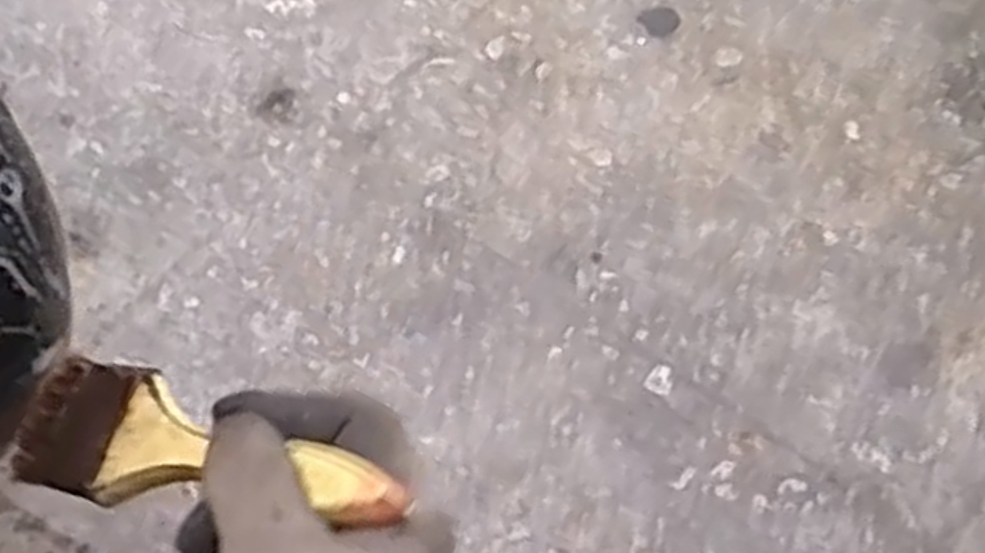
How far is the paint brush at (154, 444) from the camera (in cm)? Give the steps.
Edge pixels: (19, 431), (411, 497)
True span across the view ≈ 13.0 cm
Apparent span = √((411 − 19)² + (497 − 431)²) = 398 px
Focal length ≈ 1110 px
Distance = focal length × true span ÷ apparent span = 1110 × 13.0 ÷ 398 = 36.3 cm
